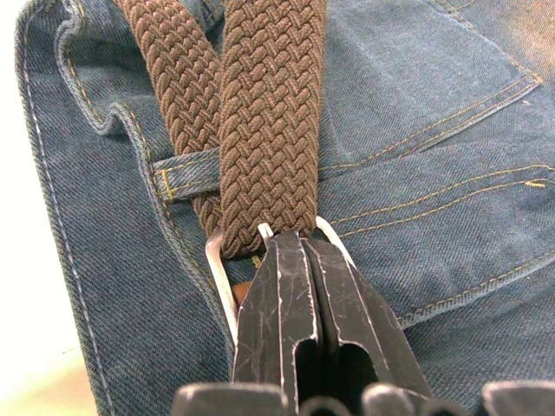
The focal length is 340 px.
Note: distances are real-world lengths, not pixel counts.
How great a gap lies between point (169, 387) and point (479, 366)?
3.62 inches

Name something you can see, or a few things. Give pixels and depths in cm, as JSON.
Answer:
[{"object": "buckle", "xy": [222, 280], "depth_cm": 10.1}]

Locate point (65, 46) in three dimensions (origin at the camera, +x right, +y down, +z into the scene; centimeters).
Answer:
(-8.0, -6.1, 12.4)

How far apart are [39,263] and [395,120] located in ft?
0.512

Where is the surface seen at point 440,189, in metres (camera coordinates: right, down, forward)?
(0.066, -0.008, 0.139)

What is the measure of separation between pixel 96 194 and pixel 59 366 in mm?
55

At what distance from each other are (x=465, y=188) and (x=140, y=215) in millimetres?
129

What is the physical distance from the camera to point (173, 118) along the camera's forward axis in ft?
0.355

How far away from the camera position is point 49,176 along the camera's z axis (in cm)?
11.6

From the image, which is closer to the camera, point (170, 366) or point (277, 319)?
point (277, 319)

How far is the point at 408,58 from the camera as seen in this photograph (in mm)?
189

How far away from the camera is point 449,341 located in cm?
11.1

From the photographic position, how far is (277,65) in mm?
107

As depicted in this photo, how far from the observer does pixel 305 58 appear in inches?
4.34

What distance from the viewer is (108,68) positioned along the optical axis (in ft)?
0.430

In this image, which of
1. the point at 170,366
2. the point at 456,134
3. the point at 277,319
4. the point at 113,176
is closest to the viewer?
the point at 277,319

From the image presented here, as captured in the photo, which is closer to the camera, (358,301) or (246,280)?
(358,301)

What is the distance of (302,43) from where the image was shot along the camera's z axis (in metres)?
0.110
